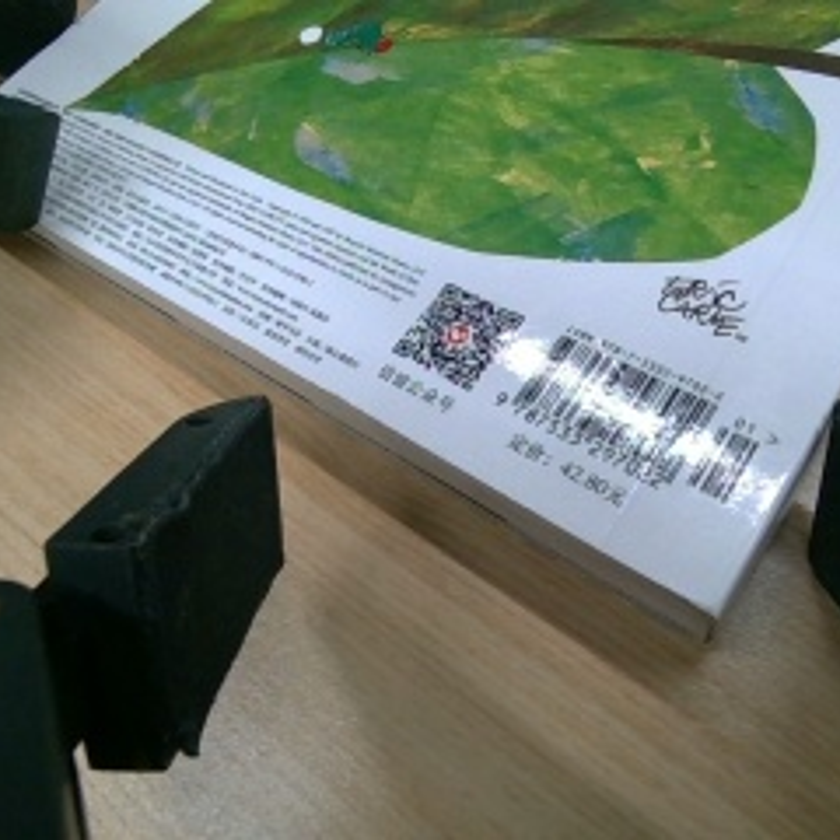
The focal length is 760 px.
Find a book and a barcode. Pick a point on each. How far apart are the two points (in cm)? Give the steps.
Book: pixel (547, 222), depth ≈ 10.7 cm
Barcode: pixel (593, 397), depth ≈ 9.3 cm
Difference across the image ≈ 2.5 cm
Depth difference = 10.7 - 9.3 = 1.4 cm
Distance = √(difference across the image² + depth difference²) = √(2.5² + 1.4²) = 2.9 cm
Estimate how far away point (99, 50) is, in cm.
16.5
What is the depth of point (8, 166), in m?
0.127
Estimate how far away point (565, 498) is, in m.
0.088
